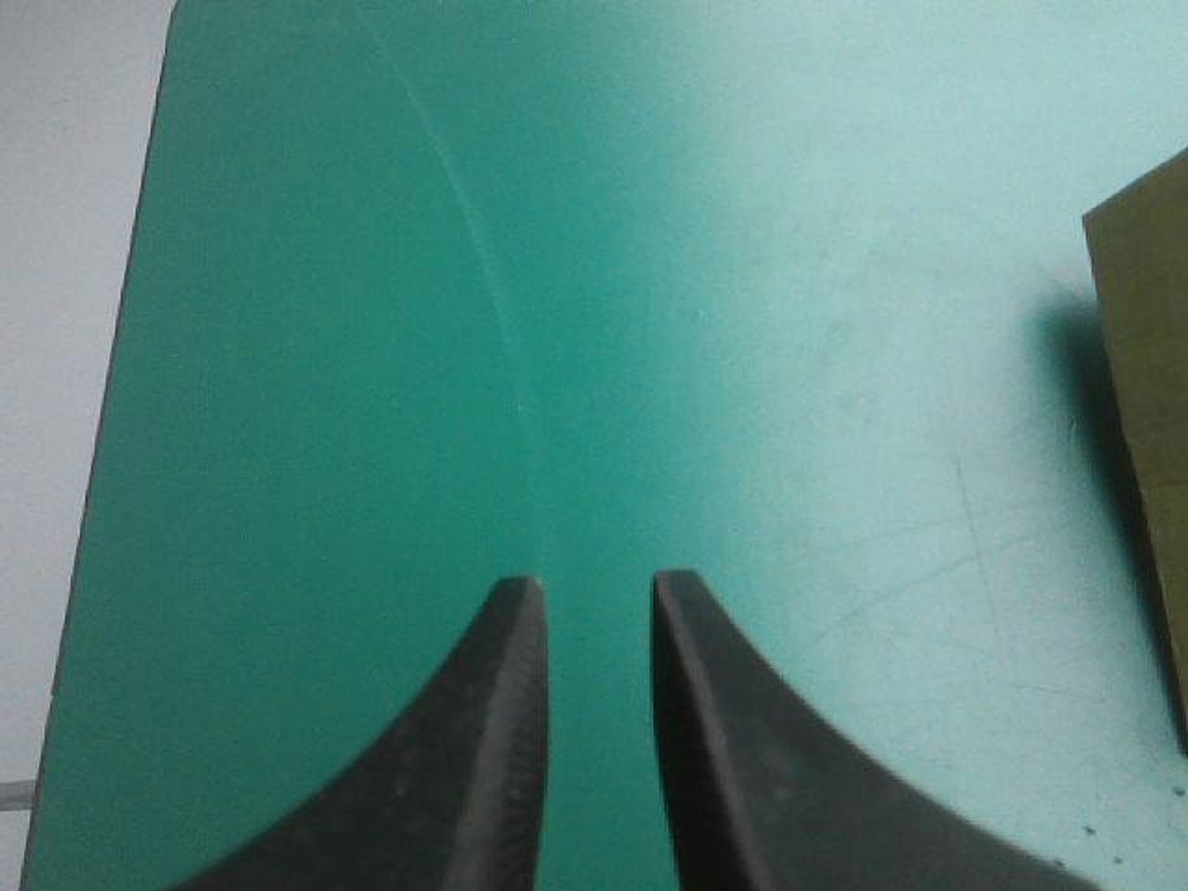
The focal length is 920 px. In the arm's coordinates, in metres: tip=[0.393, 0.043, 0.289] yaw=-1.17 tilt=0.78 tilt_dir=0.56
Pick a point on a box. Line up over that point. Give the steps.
Box: pixel (1142, 372)
Going straight down, the gripper lands at: (697, 734)
Gap right in the picture ≈ 0.151 m
Gap up in the picture ≈ 0.103 m
Picture right, in the arm's axes = (cos(yaw), sin(yaw)) = (cos(-1.17), sin(-1.17)) = (0.390, -0.921)
Picture up, in the arm's axes = (-sin(yaw), cos(yaw)) = (0.921, 0.390)
Move = gap right * picture right + gap up * picture up = 0.151 * (0.390, -0.921) + 0.103 * (0.921, 0.390) = (0.154, -0.099) m
New position = tip + move = (0.393, 0.043) + (0.154, -0.099) = (0.547, -0.056) m
Distance to move = sqrt(0.154^2 + (-0.099)^2) = 0.183 m
Already lined up (within 0.02 m)? 0.183 >= 0.02, so no
